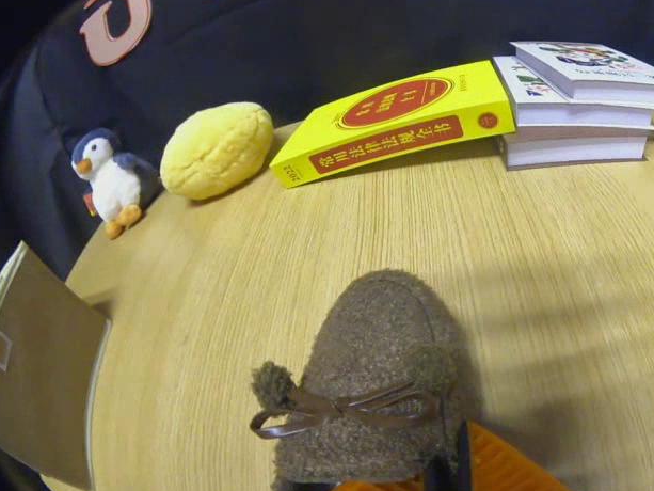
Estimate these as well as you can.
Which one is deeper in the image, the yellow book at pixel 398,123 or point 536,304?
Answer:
The yellow book at pixel 398,123.
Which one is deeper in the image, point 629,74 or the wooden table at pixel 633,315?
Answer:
Point 629,74.
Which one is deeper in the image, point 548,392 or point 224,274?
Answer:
Point 224,274.
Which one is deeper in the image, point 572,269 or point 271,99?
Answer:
Point 271,99.
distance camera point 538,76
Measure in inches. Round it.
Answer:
11 inches.
